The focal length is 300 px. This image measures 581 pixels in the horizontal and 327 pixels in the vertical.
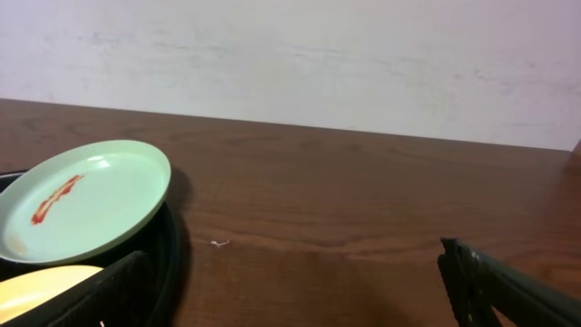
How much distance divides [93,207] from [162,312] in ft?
0.529

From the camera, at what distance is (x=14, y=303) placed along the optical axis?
23.6 cm

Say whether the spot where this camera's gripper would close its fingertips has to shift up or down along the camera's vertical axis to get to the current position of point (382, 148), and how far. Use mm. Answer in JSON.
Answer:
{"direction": "up", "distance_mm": 61}

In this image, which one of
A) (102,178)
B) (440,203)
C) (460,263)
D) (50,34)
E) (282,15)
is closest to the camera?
(460,263)

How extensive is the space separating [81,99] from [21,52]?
0.447 feet

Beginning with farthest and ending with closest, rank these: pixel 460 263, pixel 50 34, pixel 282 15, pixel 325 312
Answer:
pixel 50 34 > pixel 282 15 > pixel 325 312 > pixel 460 263

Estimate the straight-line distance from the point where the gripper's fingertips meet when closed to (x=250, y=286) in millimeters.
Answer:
210

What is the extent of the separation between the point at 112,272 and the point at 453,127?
0.651 metres

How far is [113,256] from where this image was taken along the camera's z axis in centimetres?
29.2

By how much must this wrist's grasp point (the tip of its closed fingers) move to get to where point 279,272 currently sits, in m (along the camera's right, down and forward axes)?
(-0.009, 0.077, 0.205)

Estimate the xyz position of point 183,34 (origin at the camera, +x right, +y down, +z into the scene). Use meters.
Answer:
(-0.195, -0.239, 0.550)

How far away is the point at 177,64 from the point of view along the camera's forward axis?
0.581 metres

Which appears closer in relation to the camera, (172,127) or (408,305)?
(408,305)

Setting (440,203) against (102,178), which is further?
(440,203)

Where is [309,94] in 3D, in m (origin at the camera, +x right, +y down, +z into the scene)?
(0.042, -0.134, 0.586)

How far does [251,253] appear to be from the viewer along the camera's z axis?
318mm

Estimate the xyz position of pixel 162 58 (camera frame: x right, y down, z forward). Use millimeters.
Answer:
(-247, -205, 579)

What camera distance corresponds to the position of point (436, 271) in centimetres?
31.1

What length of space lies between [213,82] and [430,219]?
45.9cm

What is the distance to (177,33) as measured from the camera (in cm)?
55.0

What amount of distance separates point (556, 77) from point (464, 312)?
653mm

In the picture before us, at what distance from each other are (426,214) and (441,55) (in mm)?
310

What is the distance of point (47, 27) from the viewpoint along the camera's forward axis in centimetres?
57.6

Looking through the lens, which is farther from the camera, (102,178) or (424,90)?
(424,90)

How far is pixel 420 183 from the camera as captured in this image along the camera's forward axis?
45.6 cm

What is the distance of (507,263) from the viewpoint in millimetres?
325

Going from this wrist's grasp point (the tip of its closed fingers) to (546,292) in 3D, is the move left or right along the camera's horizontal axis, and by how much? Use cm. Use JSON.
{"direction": "right", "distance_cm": 5.5}
